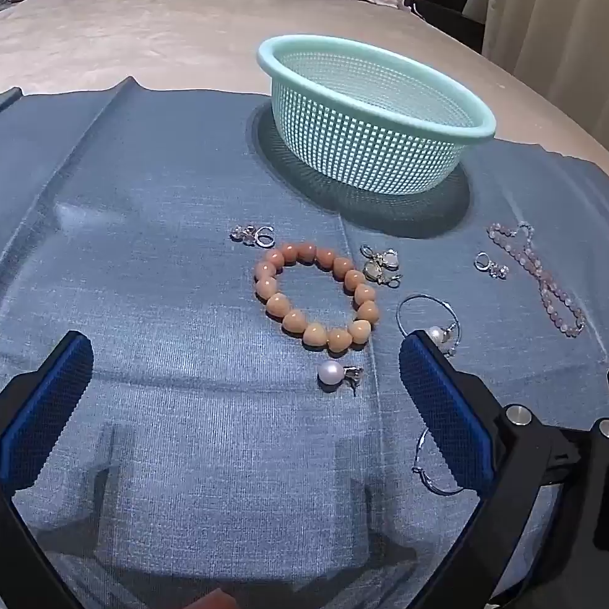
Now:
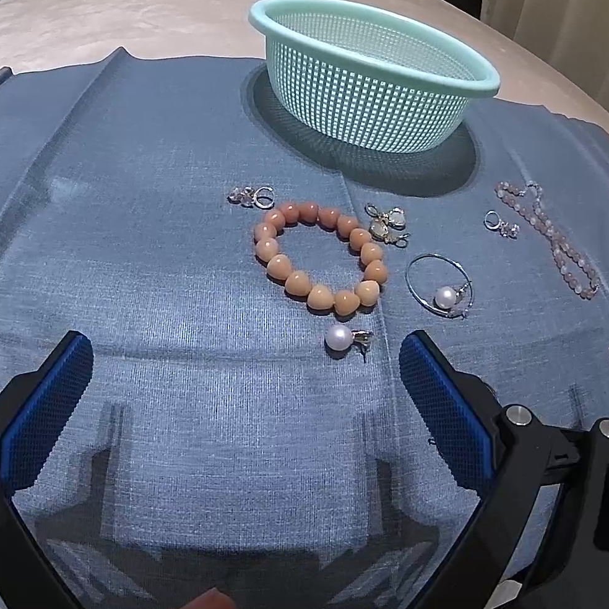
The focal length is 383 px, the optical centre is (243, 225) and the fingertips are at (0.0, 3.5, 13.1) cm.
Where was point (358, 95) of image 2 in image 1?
[359, 139]
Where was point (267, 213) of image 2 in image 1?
[267, 252]
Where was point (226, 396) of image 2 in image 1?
[224, 423]
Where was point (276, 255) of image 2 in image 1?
[275, 293]
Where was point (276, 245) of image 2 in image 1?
[275, 284]
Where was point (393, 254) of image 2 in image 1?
[385, 294]
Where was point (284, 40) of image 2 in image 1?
[289, 83]
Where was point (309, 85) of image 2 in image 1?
[312, 127]
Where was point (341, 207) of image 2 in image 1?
[338, 248]
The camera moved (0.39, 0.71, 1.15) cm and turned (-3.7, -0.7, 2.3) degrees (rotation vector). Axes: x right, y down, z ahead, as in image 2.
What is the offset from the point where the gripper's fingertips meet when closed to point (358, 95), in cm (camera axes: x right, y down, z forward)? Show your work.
Match in image 1: (359, 139)
Lens distortion: too large to triangulate
Depth ~ 21.9 cm
Right of the camera ~ 7.1 cm
Down from the camera ~ -8.1 cm
Offset = (right, down, depth) - fingertips = (7.1, -8.1, 21.9) - (0.0, 3.5, 13.1) = (7.1, -11.6, 8.8) cm
Would closing now pinch that exact spot? no
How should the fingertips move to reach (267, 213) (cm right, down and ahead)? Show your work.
Match in image 1: (267, 252)
Lens distortion: small
Without the rotation = (267, 252) rotated by (3.7, 0.7, -2.3) degrees = (272, 226)
Disparity in y = 226 - 213 = 13 px
Pixels from centre = 226 - 225 = 1 px
Depth = (focal length * move down - pixels from centre * move ahead) / disparity = (383 * 0.71 - 1 * 1.15) / 13 = (271.93 - 1.15) / 13 = 270.78 / 13 = 20.8 cm
Right of the camera = (x - centre x) * depth / focal length = (267 - 243) * 20.8 / 383 = 1.3 cm
Down from the camera = (y - centre y) * depth / focal length = (213 - 225) * 20.8 / 383 = -0.7 cm
Offset = (right, down, depth) - fingertips = (1.3, -0.7, 20.8) - (0.0, 3.5, 13.1) = (1.3, -4.2, 7.7) cm
Would closing now pinch that exact spot? no
